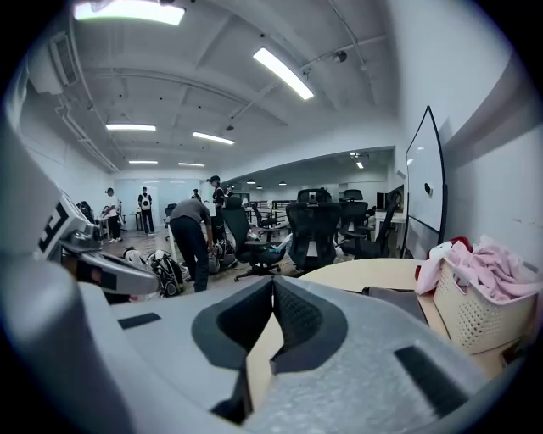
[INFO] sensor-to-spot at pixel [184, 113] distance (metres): 2.66
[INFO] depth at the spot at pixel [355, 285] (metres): 0.37
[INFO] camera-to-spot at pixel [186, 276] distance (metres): 1.54
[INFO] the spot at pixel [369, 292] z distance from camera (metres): 0.23
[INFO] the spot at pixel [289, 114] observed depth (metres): 2.98
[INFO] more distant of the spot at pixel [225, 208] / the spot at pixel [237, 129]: spot at pixel [237, 129]
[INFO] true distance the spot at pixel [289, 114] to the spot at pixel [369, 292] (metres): 4.03
